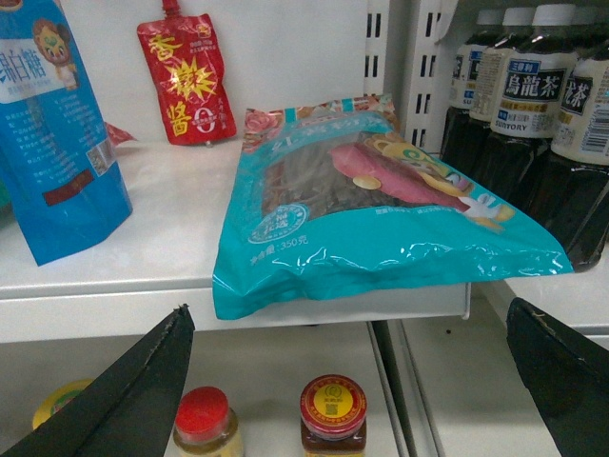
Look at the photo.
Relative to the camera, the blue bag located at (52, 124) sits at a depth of 25.6 cm.
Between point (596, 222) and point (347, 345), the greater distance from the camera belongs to point (347, 345).
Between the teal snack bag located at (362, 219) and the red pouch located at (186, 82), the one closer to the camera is the teal snack bag.
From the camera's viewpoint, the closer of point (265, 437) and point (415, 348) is point (265, 437).
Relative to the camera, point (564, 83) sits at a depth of 33.2 cm.
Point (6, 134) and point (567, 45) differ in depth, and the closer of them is point (6, 134).
